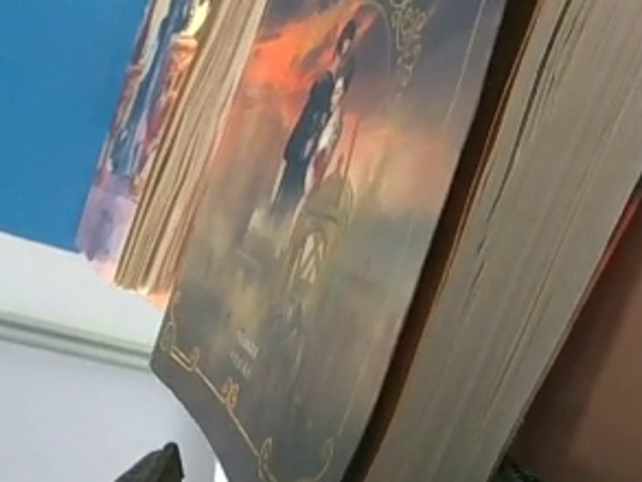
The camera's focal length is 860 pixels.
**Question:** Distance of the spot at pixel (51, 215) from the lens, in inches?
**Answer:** About 15.9 inches

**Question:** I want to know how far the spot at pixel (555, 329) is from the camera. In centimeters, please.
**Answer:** About 13.1 centimeters

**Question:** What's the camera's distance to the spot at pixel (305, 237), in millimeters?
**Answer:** About 174 millimeters

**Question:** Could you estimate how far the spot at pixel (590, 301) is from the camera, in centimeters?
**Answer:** About 14.6 centimeters

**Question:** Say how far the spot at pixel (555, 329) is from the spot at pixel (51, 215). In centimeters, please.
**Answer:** About 31.9 centimeters

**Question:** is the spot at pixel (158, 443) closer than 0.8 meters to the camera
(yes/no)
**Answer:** No

